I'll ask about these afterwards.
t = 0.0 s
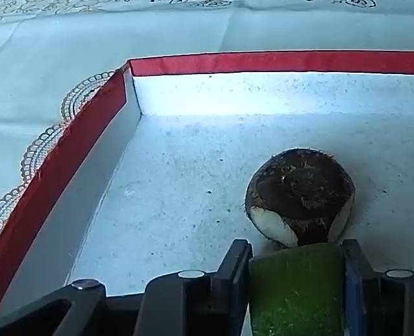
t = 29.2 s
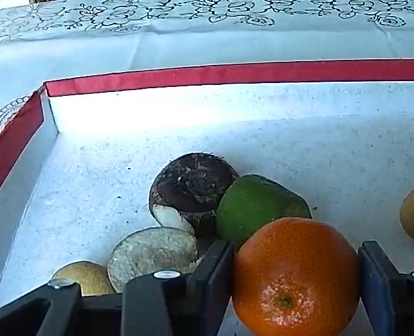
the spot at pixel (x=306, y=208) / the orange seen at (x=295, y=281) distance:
2.7 in
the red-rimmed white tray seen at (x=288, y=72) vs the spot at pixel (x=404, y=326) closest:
The spot at pixel (x=404, y=326)
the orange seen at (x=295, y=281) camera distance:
5.1 in
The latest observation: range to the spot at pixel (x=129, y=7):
19.0 in
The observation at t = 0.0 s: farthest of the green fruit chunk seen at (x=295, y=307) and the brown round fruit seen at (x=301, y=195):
The brown round fruit
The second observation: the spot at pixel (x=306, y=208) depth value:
7.6 in
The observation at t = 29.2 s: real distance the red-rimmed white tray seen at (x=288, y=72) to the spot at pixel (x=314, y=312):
6.7 in
